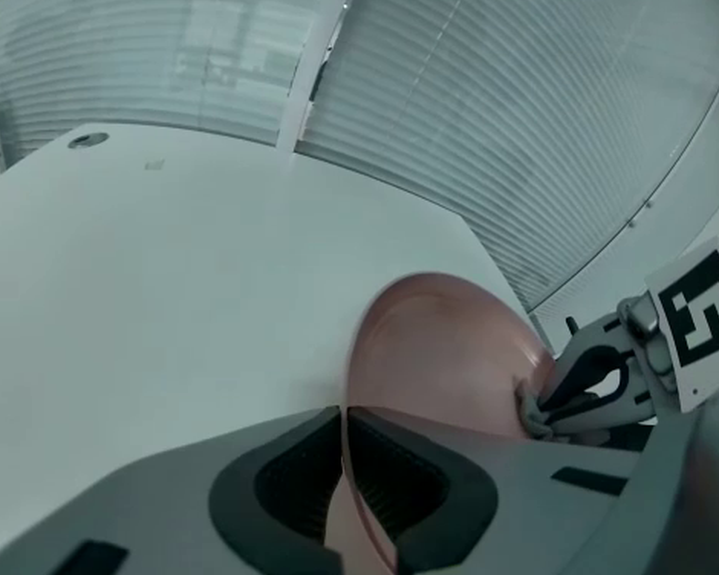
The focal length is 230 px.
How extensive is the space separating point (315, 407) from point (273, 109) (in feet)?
1.409

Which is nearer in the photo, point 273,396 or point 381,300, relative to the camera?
point 273,396

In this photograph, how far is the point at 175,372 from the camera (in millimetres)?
97

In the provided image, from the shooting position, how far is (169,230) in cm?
15.2

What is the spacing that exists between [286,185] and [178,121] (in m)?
0.282

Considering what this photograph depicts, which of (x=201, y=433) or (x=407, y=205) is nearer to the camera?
(x=201, y=433)

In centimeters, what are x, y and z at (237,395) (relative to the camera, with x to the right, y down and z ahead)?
(-6.5, 5.8, 10.7)

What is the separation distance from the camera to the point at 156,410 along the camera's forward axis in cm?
8.1

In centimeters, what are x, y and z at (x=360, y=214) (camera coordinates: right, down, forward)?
(0.2, -9.4, 29.2)

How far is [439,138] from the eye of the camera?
0.389m

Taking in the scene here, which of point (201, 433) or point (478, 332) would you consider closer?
point (201, 433)

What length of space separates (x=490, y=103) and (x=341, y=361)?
0.505 meters

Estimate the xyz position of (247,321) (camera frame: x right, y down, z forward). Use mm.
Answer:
(-72, 22, 137)

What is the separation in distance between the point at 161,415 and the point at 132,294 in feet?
0.267

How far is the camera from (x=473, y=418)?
0.161 meters

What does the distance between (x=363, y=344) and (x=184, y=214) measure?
191mm

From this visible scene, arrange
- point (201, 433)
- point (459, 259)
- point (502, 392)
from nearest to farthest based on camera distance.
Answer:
point (201, 433) → point (502, 392) → point (459, 259)

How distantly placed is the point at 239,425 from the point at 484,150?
0.567 m

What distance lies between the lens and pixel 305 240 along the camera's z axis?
0.213 metres

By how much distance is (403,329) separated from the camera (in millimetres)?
173

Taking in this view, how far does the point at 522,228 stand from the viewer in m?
0.569

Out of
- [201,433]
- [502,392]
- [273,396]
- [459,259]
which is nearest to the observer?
[201,433]

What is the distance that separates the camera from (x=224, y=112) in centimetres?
29.9
